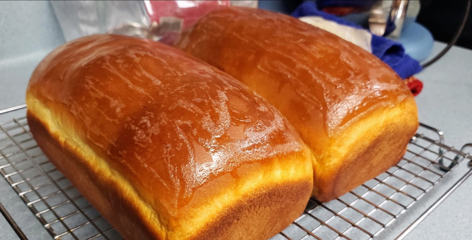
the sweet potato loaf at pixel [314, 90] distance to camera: 40 centimetres
